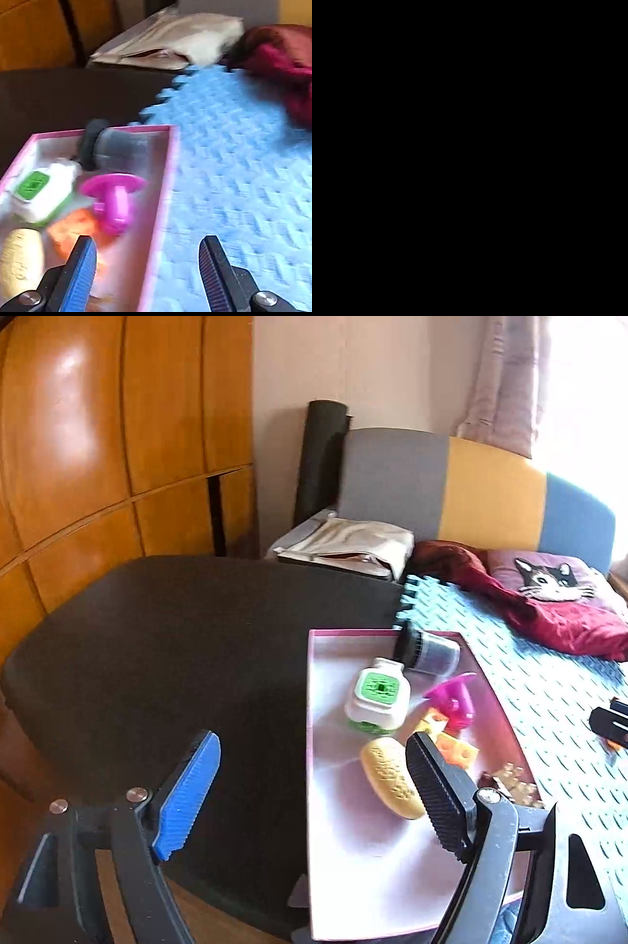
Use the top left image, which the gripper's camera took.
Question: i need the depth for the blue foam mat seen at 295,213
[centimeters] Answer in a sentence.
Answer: In camera coordinates, the blue foam mat seen at 295,213 has a depth of 24.1cm.

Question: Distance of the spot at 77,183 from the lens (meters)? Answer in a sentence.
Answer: The spot at 77,183 appears at a camera distance of 0.314m.

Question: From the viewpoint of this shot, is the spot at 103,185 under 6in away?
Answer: no

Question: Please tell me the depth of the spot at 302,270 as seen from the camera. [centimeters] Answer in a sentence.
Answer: The distance between the lens and the spot at 302,270 is 20.0cm.

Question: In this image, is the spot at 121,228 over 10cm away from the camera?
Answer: yes

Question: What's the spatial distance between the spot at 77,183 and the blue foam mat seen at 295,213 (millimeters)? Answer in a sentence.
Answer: The direct distance between the spot at 77,183 and the blue foam mat seen at 295,213 works out to 229mm.

